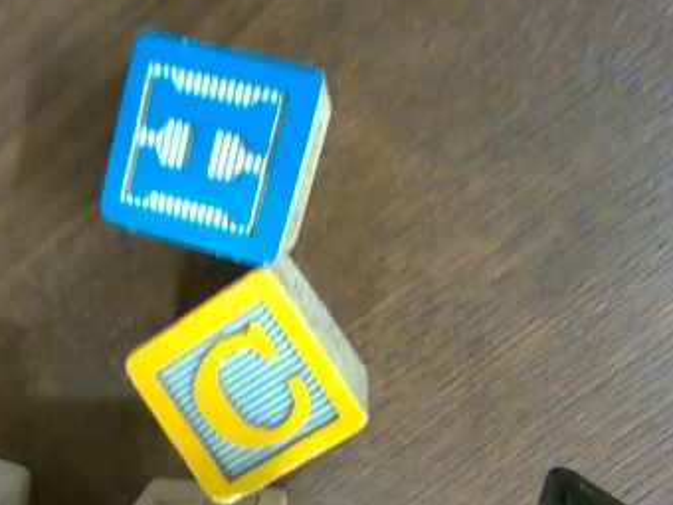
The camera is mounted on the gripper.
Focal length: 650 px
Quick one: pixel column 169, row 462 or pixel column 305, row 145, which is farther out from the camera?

pixel column 169, row 462

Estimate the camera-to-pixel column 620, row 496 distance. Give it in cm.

13.3 centimeters

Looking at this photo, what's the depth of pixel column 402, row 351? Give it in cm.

13.3 centimeters

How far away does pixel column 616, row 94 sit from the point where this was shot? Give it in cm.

12.8 centimeters

